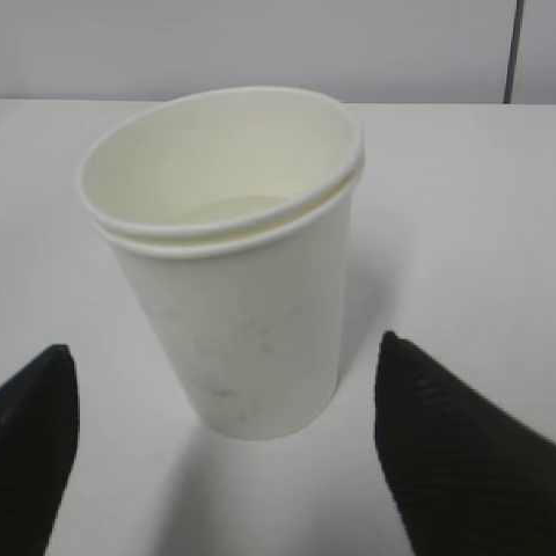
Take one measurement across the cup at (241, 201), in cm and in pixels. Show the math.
Physical size ≈ 10.1 cm
Opposite edges: (186, 97), (337, 381)
Apparent size = sqrt((337 - 186)^2 + (381 - 97)^2) = 322 px
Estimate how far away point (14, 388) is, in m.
0.10
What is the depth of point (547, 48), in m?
0.32
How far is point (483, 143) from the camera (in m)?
0.30
